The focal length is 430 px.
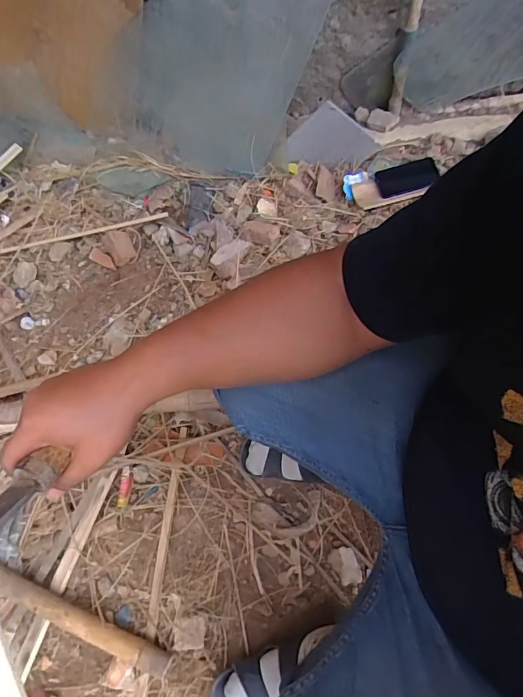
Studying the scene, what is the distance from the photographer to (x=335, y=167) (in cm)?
108.9

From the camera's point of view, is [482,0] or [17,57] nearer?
[482,0]

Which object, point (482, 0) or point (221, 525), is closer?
point (221, 525)

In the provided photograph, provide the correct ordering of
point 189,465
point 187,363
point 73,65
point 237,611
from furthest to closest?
point 73,65
point 189,465
point 237,611
point 187,363

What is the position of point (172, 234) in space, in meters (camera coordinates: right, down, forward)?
(-0.215, -0.276, 1.048)

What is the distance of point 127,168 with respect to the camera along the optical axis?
1.078 metres

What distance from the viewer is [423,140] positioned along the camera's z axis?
105.5 cm

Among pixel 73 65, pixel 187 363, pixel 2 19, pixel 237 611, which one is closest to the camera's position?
pixel 187 363

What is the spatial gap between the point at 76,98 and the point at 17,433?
0.985 meters

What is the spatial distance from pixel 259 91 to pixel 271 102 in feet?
0.156

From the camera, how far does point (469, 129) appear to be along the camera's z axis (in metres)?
1.044

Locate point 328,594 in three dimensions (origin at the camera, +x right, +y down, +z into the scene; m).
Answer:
(0.111, 0.410, 0.720)

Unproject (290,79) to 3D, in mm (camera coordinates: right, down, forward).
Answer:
(70, -660, 1059)

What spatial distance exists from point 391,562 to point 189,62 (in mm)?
1087

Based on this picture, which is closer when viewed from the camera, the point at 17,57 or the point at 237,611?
the point at 237,611

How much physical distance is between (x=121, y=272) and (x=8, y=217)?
0.313 metres

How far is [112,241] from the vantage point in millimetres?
1026

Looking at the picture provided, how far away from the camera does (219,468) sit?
81.5 cm

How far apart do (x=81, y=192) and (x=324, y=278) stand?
90.1 centimetres

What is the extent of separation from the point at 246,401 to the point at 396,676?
0.274 meters

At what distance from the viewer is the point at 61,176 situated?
1.083 metres

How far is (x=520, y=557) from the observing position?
262 millimetres

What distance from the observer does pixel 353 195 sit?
1.033 metres
